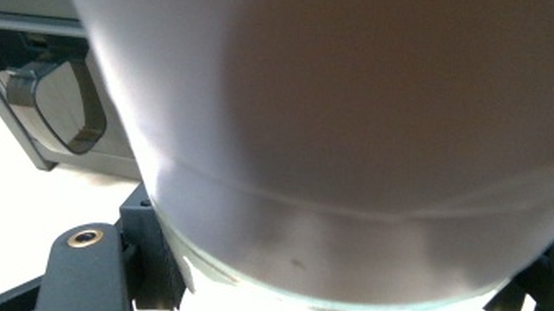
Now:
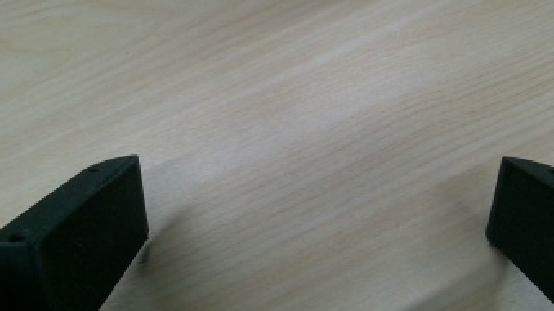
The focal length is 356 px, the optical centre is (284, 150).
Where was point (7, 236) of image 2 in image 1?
on the gripper
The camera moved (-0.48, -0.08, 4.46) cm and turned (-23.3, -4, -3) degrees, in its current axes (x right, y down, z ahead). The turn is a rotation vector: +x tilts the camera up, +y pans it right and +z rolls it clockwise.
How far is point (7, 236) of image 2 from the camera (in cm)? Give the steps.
In image 1: it moves with the camera, so can't triangulate
Depth ≈ 5.9 cm
